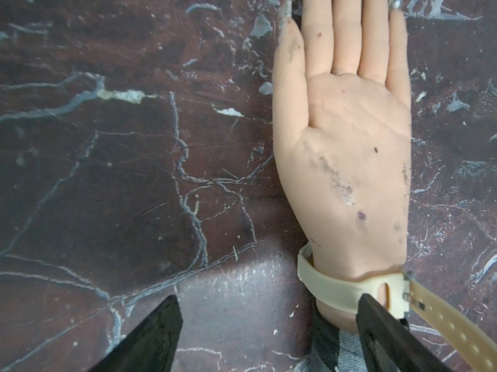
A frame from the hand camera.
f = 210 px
> fingertips—the beige strap near (481, 352) distance (cm)?
7.6 cm
